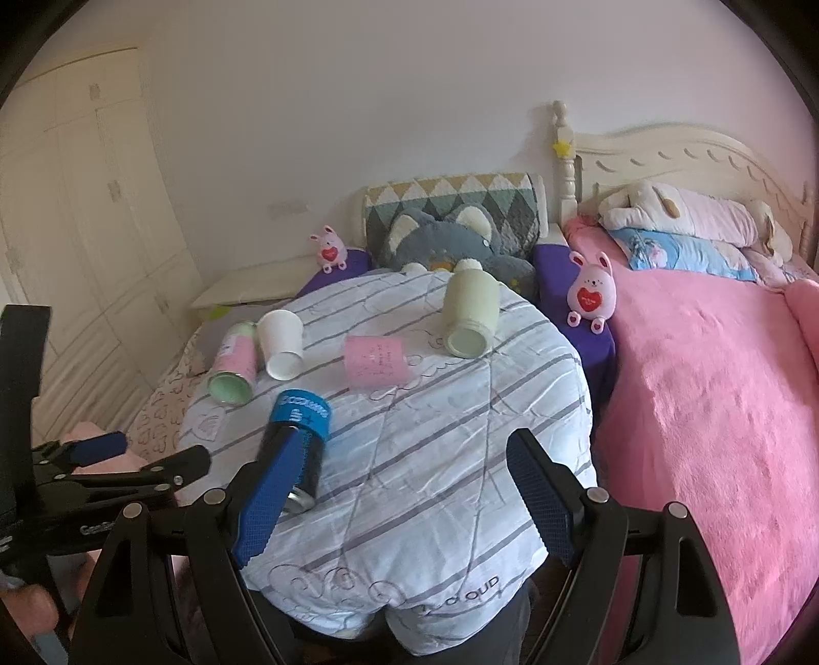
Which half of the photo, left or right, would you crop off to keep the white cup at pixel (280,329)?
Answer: right
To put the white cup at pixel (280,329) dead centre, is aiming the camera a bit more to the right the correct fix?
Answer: no
